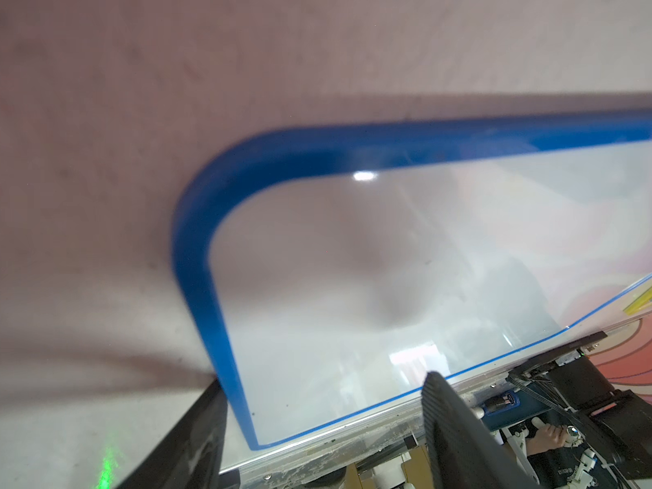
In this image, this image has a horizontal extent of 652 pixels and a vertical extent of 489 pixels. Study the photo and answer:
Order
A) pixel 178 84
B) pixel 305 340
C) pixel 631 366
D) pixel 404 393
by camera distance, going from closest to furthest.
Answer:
pixel 178 84 → pixel 305 340 → pixel 404 393 → pixel 631 366

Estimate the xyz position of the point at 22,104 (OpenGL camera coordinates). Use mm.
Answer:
(-32, 14, -28)

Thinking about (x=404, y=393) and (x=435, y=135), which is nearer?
(x=435, y=135)

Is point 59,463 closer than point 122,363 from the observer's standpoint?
No

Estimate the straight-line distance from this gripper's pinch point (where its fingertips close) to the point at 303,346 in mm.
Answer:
17

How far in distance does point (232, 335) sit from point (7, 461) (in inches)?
3.50

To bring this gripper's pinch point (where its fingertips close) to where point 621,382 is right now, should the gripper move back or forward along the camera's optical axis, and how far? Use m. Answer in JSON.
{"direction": "forward", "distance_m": 0.546}

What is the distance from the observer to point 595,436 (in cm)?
39.2

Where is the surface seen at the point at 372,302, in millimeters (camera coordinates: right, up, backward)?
(14, -17, -87)

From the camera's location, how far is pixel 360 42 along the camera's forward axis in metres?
0.035

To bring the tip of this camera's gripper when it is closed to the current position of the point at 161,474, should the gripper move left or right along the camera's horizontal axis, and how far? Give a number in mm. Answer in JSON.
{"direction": "left", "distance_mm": 31}

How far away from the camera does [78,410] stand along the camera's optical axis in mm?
77

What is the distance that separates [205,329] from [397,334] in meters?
0.078

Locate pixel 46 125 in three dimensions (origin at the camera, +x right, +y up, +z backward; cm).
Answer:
(-3.2, 1.3, -3.0)

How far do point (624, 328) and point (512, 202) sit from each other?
2.611 feet

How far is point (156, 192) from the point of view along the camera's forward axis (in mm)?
40

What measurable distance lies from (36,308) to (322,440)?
0.955 feet

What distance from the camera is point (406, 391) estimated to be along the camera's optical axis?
220 mm

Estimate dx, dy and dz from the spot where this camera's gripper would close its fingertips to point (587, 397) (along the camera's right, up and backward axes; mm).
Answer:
(377, -156, -311)

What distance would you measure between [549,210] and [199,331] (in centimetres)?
9.3

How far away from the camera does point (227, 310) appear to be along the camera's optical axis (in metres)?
0.065

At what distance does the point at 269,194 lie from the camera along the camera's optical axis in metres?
0.046

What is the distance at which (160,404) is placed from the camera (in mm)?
92

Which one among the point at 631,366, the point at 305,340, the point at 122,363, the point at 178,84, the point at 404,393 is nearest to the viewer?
the point at 178,84

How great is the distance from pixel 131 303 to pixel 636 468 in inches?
22.73

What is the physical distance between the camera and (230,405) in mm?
83

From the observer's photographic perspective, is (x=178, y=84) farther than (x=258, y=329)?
No
